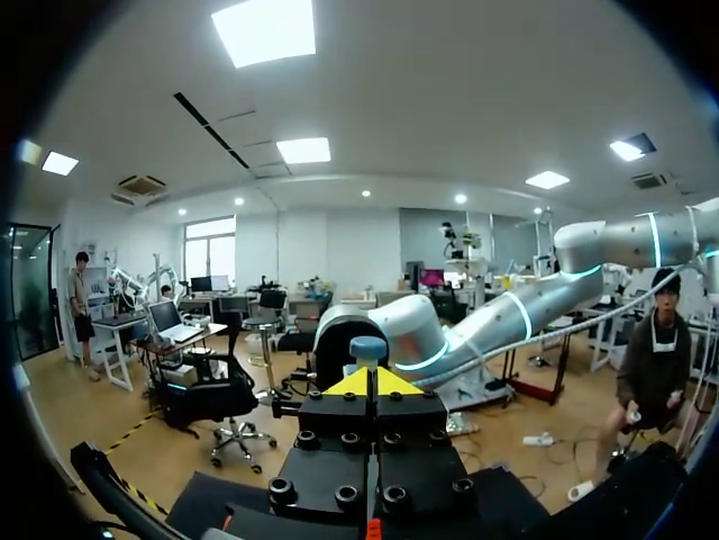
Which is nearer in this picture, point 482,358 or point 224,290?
point 482,358

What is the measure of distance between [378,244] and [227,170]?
10.958 ft

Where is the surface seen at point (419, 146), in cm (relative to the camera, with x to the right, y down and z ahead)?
(59.3, -163.7, 253.7)

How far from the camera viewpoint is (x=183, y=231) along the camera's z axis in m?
4.629

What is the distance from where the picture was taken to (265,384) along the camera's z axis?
7.511ft

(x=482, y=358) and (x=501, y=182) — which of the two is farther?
(x=501, y=182)

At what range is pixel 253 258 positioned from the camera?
461.3 centimetres

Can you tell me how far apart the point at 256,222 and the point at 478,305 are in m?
4.531

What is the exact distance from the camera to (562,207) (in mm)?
3968

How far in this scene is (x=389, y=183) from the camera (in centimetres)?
363.0

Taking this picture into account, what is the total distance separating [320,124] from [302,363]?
109.12 inches

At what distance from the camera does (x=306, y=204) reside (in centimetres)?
454.8

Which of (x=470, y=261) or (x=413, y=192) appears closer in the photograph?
(x=470, y=261)

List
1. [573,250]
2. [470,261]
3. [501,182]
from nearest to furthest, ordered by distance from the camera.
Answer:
[573,250], [470,261], [501,182]

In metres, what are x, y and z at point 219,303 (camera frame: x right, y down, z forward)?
(-3.179, 0.459, 4.284)

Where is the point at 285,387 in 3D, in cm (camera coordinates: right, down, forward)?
(-86.4, 108.0, 215.1)

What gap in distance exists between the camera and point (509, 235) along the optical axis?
17.842 feet

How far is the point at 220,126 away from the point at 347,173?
79.05 inches

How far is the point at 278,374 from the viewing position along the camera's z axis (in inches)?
98.09

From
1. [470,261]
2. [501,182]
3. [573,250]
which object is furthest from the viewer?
[501,182]

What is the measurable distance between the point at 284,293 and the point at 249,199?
2.691m

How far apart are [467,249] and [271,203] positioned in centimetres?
374.1

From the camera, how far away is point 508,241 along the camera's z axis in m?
5.440
